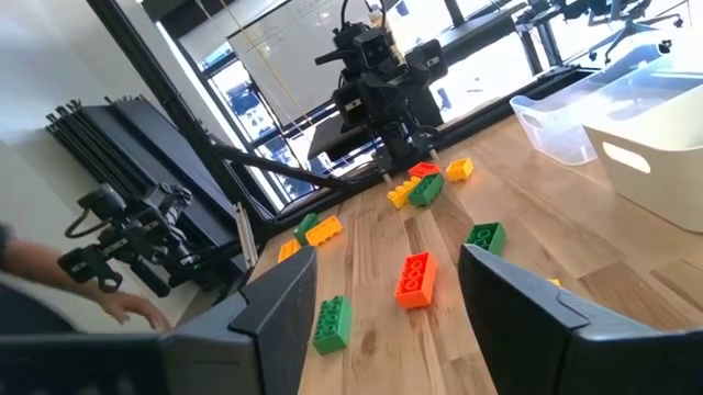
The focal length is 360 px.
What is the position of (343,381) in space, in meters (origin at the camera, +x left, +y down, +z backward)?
(0.015, 0.173, -0.336)

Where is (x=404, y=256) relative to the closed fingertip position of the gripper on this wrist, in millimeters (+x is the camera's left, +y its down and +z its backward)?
(-50, 58, -359)

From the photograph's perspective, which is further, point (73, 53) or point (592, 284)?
point (73, 53)

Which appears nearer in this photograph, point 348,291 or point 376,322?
point 376,322

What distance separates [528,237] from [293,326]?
35.4 cm

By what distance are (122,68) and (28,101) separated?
0.89 meters

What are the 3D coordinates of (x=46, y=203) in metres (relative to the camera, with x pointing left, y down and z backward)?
(1.677, 0.030, -1.898)

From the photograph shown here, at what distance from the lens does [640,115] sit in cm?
35.8

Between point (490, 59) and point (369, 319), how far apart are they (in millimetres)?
2636

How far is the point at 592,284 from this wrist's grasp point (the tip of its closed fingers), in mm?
259

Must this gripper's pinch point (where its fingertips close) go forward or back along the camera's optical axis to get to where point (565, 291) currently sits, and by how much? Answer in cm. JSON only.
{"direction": "back", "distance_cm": 3.7}

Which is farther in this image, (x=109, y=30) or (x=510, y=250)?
(x=109, y=30)

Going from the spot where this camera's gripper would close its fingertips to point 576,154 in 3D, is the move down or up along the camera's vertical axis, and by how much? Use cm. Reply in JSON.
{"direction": "up", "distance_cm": 7.3}

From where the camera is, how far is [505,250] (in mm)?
377

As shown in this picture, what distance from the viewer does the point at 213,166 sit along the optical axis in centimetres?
74.7

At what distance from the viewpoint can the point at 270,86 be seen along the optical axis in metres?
3.30

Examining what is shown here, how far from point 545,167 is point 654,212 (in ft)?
0.56

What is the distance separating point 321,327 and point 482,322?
32.6cm

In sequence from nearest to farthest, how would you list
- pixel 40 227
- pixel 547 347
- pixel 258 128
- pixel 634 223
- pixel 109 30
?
pixel 547 347 < pixel 634 223 < pixel 109 30 < pixel 40 227 < pixel 258 128

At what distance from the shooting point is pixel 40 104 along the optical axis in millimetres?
2130

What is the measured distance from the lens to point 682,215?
28.2 cm

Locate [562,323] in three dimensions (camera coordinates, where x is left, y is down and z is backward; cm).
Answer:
(-3.5, 2.1, -6.1)

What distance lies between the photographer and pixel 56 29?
2.50m

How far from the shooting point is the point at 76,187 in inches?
82.11

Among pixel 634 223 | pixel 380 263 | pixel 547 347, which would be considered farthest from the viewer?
pixel 380 263

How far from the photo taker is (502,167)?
54.3cm

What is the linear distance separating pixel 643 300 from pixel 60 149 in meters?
2.73
